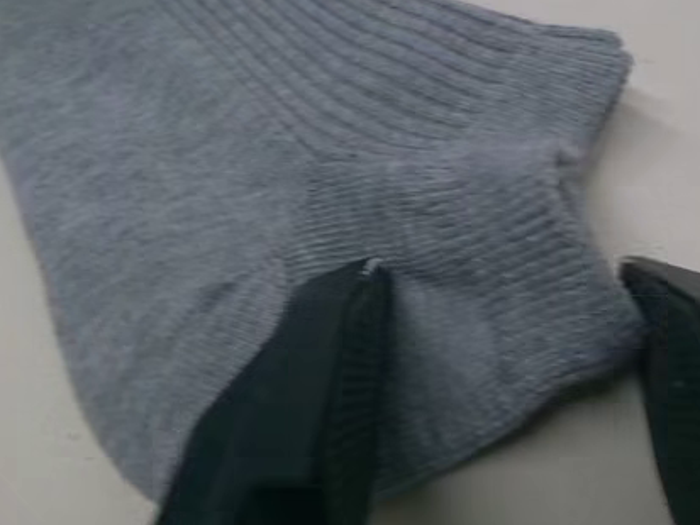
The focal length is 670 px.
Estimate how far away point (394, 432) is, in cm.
8.7
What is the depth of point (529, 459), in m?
0.10
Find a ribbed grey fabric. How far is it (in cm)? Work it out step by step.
Location: (226, 112)
Opposite edges: (32, 238), (524, 21)
Apparent size = √((524 − 32)² + (238 − 21)²) = 538 px
Actual size ≈ 8.8 cm
Distance from the camera = focal length × actual size ÷ apparent size = 670 × 8.8 ÷ 538 = 11.0 cm
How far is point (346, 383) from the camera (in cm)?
6.9
